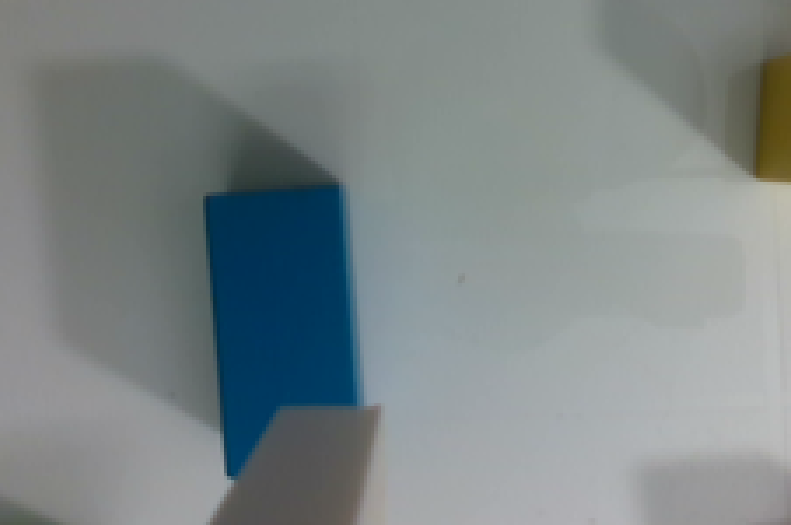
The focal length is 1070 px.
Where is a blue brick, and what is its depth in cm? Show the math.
Location: (288, 351)
Edges: (219, 335), (355, 324)
Apparent size = sqrt((355 - 219)**2 + (335 - 324)**2) = 136 px
Physical size ~ 2.9 cm
Distance from the camera = focal length * physical size / apparent size = 1070 * 2.9 / 136 = 22.8 cm
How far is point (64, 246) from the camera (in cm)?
25.2
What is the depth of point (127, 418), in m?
0.252
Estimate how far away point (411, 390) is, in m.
0.251
